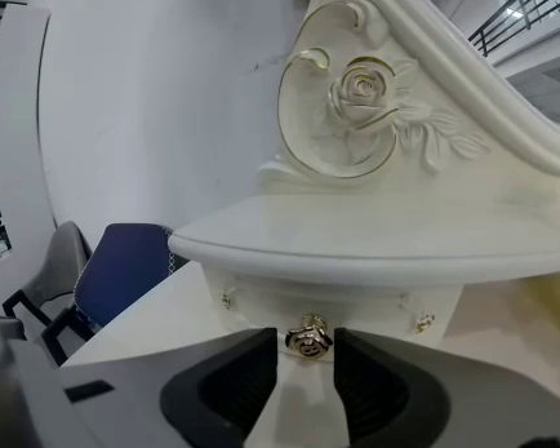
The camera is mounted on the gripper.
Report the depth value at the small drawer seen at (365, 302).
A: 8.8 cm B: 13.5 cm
A
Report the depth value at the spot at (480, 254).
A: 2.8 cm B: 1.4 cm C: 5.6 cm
C
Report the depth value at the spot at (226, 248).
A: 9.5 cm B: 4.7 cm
A
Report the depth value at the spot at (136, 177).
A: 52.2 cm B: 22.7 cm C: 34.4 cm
C
